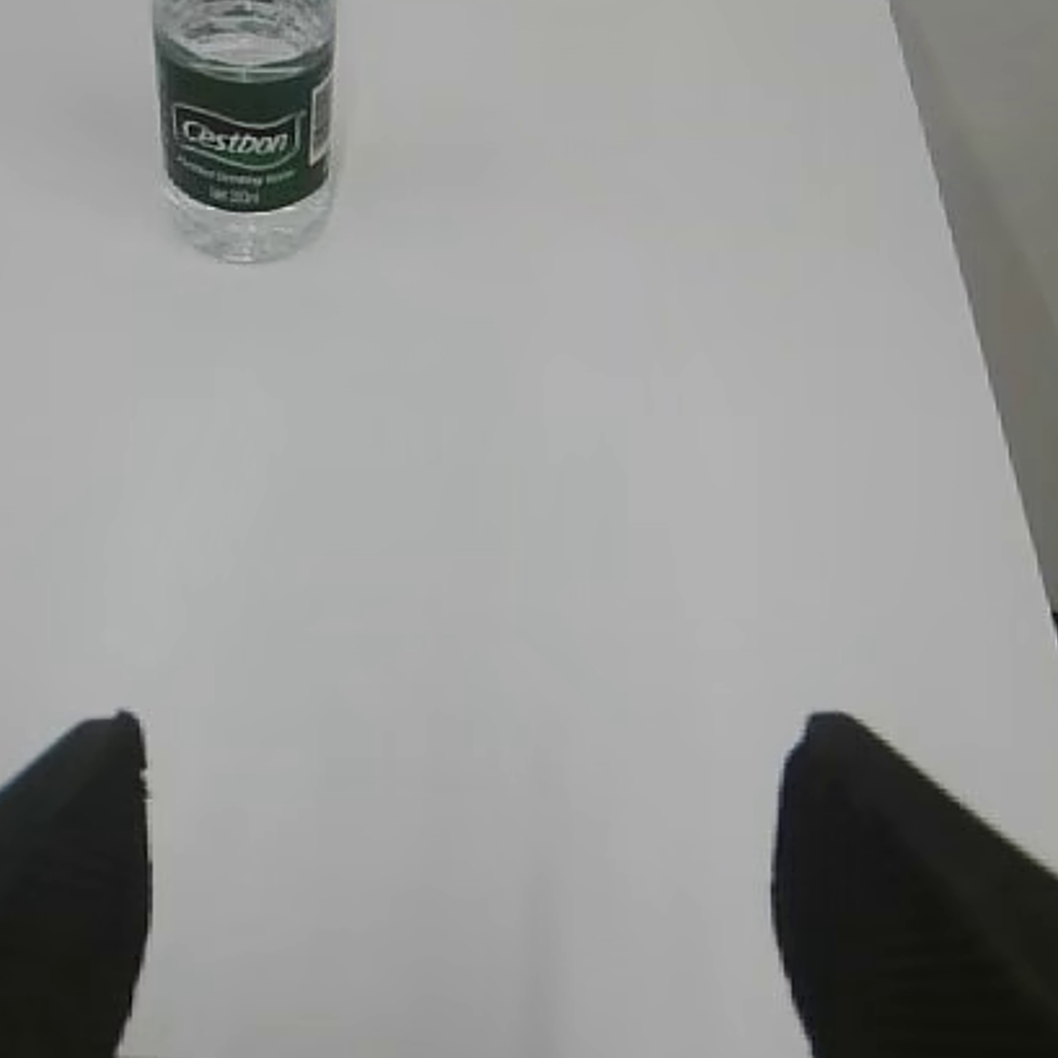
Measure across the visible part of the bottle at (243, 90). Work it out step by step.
Actual size ≈ 5.5 cm
Endpoints: (161, 90), (329, 90)
Size in the image = 329 - 161 = 168 px
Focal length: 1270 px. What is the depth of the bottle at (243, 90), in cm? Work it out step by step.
Distance = focal length · actual size / size in the image = 1270 · 5.5 / 168 = 41.6 cm
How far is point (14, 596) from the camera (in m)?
0.377
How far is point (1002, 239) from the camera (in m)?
0.878
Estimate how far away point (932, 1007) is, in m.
0.088
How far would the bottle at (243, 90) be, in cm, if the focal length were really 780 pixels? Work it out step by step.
Distance = focal length · actual size / size in the image = 780 · 5.5 / 168 = 25.5 cm
